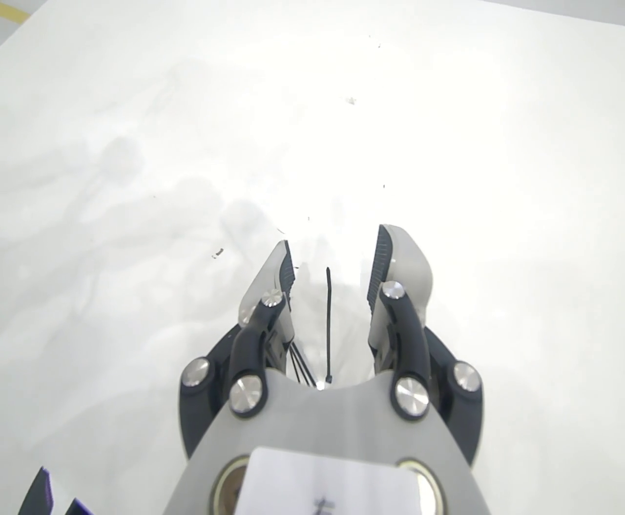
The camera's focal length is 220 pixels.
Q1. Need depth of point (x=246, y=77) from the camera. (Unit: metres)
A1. 0.257 metres.

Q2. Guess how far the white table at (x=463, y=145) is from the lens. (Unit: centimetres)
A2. 20.8 centimetres.

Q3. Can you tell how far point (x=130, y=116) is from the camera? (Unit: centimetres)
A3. 25.4 centimetres.

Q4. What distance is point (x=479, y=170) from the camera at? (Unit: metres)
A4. 0.200 metres.

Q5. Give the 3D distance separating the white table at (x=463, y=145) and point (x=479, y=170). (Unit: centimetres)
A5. 2.9 centimetres.

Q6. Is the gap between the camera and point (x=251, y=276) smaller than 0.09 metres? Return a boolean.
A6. False

